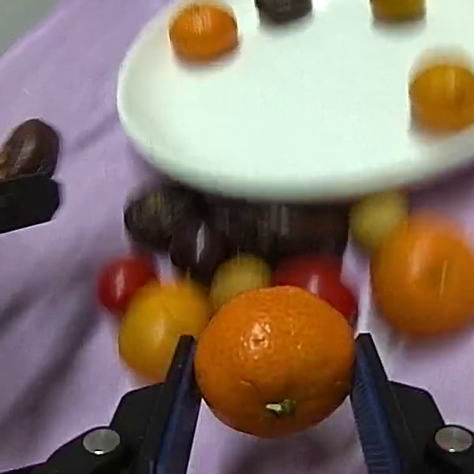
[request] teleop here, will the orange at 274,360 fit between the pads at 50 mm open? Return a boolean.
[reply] True
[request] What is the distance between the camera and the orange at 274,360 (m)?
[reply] 0.098
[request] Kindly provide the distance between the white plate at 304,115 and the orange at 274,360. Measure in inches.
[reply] 6.9
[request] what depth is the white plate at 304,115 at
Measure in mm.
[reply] 250
